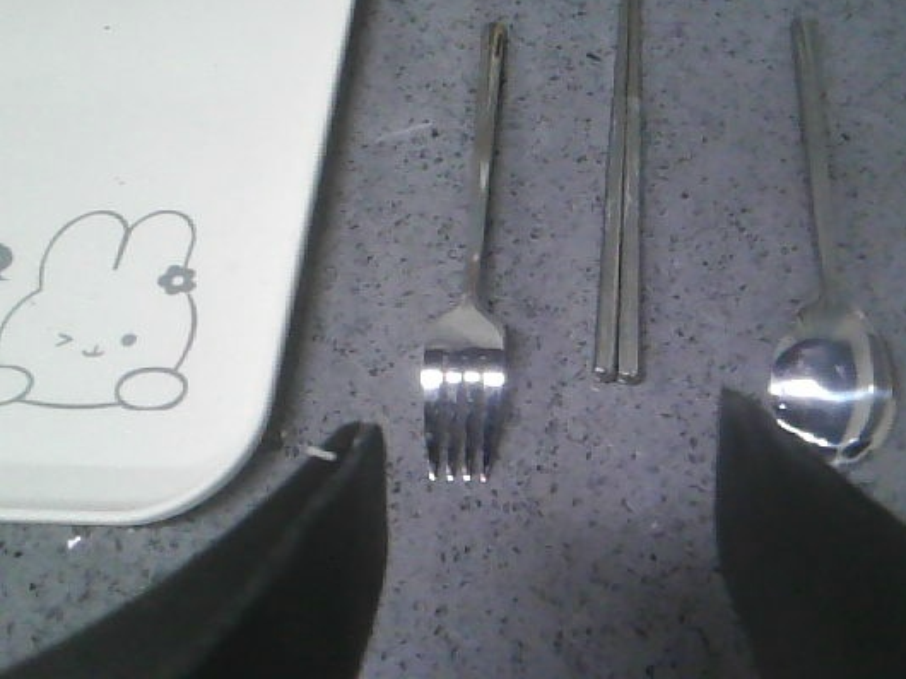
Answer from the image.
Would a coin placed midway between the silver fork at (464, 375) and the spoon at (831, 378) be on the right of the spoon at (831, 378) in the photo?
no
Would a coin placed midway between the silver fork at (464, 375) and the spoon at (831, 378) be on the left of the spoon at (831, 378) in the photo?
yes
